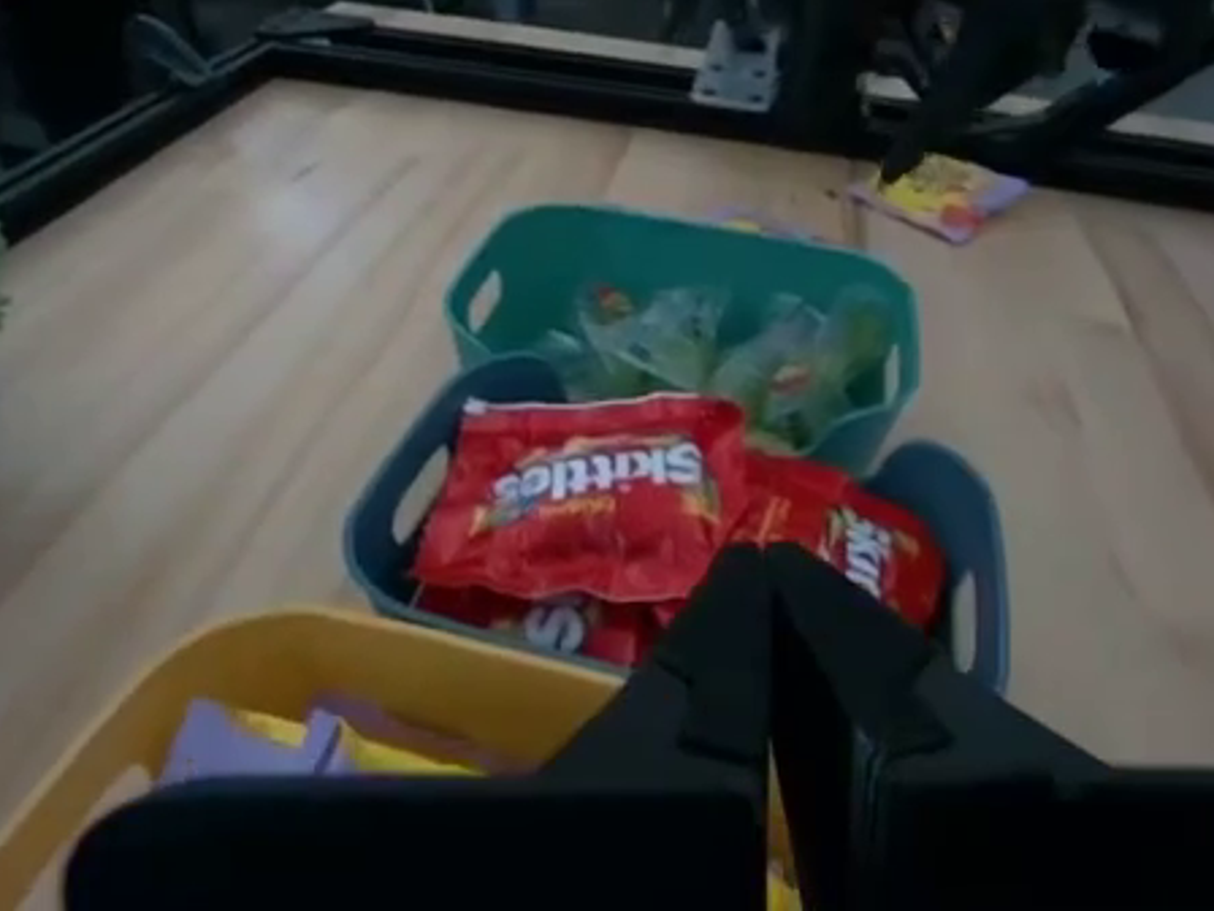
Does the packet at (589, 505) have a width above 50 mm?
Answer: Yes.
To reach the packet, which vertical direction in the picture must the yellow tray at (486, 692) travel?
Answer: Up.
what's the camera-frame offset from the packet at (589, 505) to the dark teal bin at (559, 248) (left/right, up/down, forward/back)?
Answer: Left 23 mm, up 90 mm, forward 125 mm.
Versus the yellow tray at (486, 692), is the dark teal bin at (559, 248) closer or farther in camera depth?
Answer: Farther.
